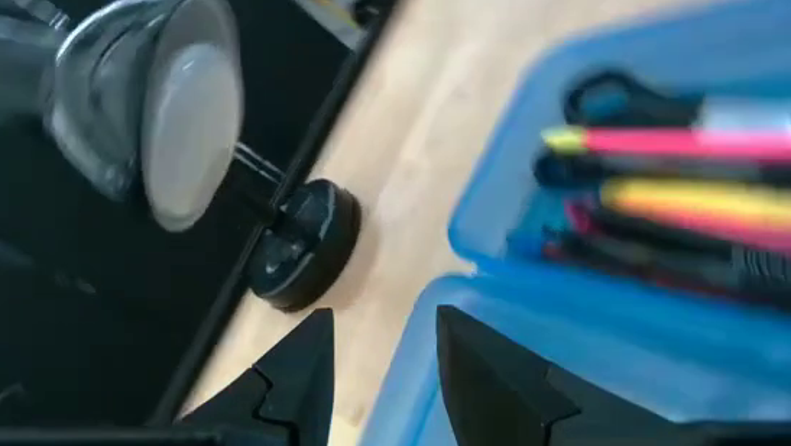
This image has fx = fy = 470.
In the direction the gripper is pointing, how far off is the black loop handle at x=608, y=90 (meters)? 0.16
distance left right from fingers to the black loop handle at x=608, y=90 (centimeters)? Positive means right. 13
